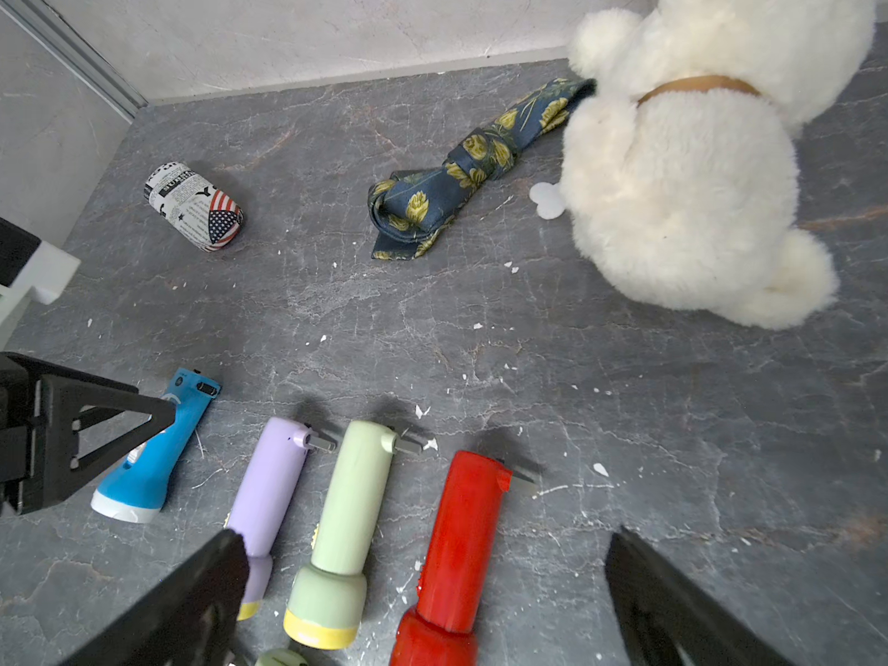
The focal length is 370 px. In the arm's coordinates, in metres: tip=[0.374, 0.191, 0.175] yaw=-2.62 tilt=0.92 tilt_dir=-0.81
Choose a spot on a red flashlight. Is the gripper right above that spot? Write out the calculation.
Red flashlight: pixel (434, 636)
Where the gripper would land: (507, 526)
Gap right in the image ≈ -0.037 m
Gap up in the image ≈ -0.049 m
Image right, in the arm's axes = (cos(yaw), sin(yaw)) = (cos(-2.62), sin(-2.62)) = (-0.867, -0.498)
Image up, in the arm's axes = (-sin(yaw), cos(yaw)) = (0.498, -0.867)
Move = gap right * image right + gap up * image up = -0.037 * (-0.867, -0.498) + (-0.049) * (0.498, -0.867) = (0.008, 0.061) m
Goal = tip + move = (0.374, 0.191) + (0.008, 0.061) = (0.382, 0.252) m
Distance to move = sqrt(0.008^2 + 0.061^2) = 0.062 m
Lined up (within 0.02 m)? 0.062 >= 0.02, so no
